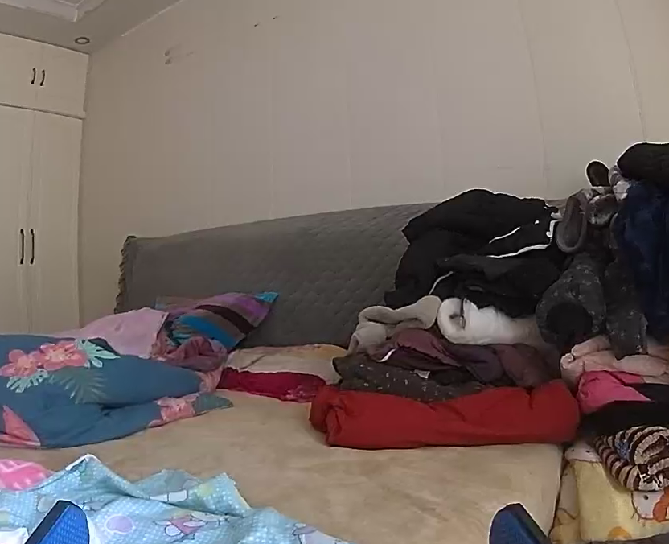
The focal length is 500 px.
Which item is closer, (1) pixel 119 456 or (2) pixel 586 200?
(1) pixel 119 456

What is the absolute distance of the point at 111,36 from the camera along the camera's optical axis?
114.37 inches

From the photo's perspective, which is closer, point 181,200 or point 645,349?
point 645,349

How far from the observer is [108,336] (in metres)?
1.442

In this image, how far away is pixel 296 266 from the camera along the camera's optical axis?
188.0 centimetres

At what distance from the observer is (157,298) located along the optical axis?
2.215 metres

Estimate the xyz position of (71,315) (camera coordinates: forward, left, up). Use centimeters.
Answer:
(294.6, 173.4, -22.8)

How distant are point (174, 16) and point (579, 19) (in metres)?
2.245

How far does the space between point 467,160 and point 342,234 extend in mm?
555

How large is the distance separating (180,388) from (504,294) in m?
0.821

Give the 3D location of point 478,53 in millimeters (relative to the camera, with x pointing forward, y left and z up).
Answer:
(1777, -576, 888)

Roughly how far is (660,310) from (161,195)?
2.463m

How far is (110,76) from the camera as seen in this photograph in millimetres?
2946

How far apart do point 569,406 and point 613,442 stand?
123mm

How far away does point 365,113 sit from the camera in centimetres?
201.4

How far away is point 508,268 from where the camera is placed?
1.045 m

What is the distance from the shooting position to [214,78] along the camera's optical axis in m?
2.460

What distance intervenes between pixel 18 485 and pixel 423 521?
0.576 metres

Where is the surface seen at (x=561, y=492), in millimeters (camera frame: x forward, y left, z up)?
(796, -442, -393)

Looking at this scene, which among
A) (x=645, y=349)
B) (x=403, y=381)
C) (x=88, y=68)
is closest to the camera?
(x=645, y=349)

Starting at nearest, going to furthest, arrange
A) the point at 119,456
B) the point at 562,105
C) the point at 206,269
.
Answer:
the point at 119,456
the point at 562,105
the point at 206,269

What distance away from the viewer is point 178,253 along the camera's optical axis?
2.243 meters

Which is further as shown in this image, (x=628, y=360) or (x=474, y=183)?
(x=474, y=183)
